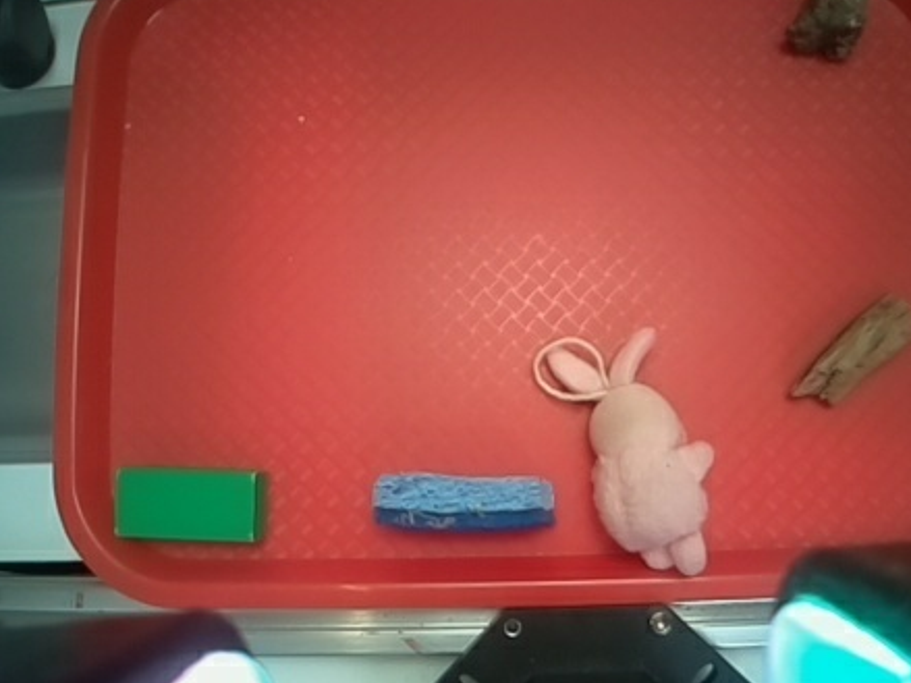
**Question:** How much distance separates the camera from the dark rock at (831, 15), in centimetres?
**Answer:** Looks like 30.6 cm.

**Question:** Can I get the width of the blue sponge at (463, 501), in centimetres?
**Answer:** I'd estimate 2.3 cm.

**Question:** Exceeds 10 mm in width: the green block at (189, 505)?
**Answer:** yes

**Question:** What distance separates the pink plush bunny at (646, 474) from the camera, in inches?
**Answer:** About 11.0 in.

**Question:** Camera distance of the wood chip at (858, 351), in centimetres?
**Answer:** About 30.2 cm from the camera.

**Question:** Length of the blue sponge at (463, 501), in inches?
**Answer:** My estimate is 2.9 in.

